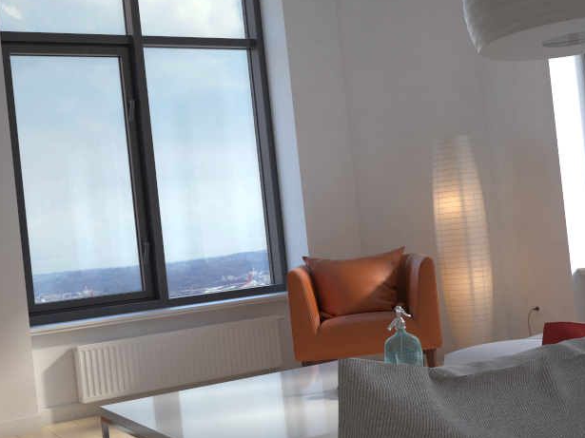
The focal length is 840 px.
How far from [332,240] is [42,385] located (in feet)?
7.24

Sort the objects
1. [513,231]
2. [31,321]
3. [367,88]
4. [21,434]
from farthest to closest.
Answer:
[367,88] → [513,231] → [31,321] → [21,434]

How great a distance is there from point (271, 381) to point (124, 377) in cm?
240

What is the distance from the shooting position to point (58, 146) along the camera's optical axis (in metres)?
5.69

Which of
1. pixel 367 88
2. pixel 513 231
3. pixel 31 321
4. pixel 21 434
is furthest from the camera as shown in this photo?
pixel 367 88

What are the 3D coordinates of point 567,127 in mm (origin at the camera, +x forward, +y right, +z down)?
(5434, 1783, -592)

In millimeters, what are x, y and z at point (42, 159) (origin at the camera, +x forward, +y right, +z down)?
(5632, -1653, -396)

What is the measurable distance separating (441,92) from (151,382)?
2.85 meters

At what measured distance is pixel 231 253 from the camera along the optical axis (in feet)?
20.4

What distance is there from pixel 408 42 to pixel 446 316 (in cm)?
201

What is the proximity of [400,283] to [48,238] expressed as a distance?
2353mm

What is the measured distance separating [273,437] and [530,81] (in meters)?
3.95

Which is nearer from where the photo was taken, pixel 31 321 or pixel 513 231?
pixel 31 321

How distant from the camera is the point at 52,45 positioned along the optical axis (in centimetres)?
570

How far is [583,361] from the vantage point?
94 cm

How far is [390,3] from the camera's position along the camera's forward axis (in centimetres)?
615

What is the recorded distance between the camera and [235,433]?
2372mm

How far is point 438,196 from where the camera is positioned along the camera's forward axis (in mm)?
5578

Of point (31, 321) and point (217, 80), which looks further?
point (217, 80)

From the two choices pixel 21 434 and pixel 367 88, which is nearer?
pixel 21 434

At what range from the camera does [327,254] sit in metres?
6.08

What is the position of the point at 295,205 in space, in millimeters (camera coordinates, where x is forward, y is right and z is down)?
(6116, 22, -96)

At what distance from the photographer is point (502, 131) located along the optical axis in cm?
581
